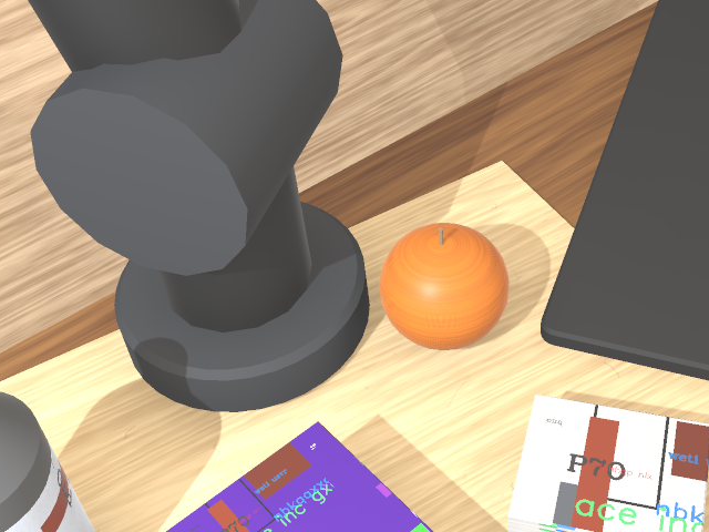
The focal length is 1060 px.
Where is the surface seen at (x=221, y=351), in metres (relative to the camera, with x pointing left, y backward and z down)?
(0.070, -0.554, 0.045)

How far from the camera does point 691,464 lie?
48.4 cm

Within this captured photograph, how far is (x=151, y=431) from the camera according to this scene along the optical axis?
1.855 ft

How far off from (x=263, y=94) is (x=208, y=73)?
0.091 feet

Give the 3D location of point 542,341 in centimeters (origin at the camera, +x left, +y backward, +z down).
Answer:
(-10.3, -58.2, 4.2)

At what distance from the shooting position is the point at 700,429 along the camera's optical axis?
0.497m

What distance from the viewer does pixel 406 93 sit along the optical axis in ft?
3.725

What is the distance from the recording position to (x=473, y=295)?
0.542 metres

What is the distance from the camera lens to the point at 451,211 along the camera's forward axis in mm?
663

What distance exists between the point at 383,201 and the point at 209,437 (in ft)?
0.667

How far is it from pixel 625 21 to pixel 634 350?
0.332 metres

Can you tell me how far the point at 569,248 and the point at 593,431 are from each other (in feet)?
0.466

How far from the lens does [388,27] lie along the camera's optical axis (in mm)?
1067

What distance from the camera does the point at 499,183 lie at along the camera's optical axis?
0.677 metres

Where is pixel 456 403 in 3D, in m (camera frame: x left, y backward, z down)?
(-0.054, -0.558, 0.073)

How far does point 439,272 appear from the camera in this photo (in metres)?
0.542
